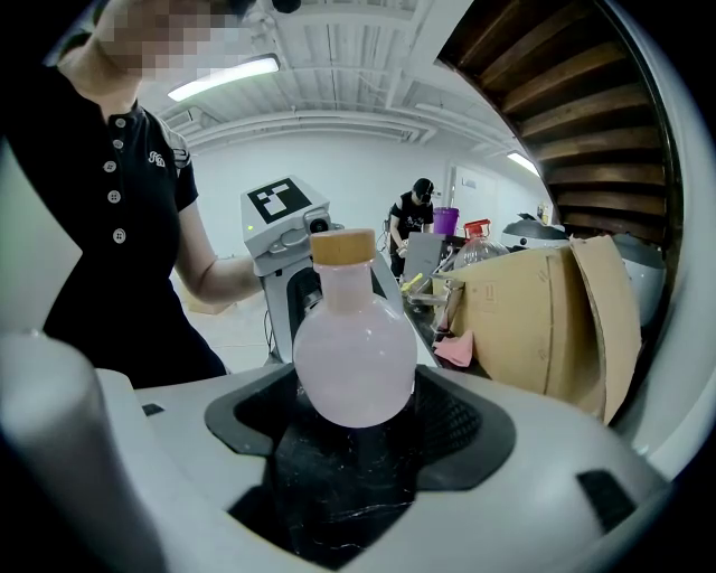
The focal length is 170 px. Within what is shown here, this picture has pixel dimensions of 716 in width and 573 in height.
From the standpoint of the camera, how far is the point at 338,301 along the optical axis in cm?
6.8

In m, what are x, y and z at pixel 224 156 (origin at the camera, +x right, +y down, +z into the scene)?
(-2.190, -2.085, 1.945)

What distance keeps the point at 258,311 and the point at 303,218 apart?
2.276m

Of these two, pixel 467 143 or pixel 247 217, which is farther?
pixel 467 143

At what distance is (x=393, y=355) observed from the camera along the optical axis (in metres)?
0.068

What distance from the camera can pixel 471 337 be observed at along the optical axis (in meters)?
0.381

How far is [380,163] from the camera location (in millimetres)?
2196

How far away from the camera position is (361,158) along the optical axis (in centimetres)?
216.7

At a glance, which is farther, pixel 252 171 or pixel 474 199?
pixel 474 199

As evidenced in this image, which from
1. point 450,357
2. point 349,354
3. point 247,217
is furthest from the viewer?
point 450,357

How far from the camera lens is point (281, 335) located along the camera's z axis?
12.1 cm

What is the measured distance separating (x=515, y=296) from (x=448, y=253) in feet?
2.000

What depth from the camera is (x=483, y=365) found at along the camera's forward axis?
0.335 metres

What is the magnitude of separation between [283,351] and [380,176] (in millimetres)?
2718

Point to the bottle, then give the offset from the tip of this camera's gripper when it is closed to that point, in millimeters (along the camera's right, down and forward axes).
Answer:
[354,359], offset (5, -22, -41)

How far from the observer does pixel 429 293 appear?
73.3cm

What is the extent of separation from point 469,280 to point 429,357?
228 mm

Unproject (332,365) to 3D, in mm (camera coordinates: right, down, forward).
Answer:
(-11, 35, 67)
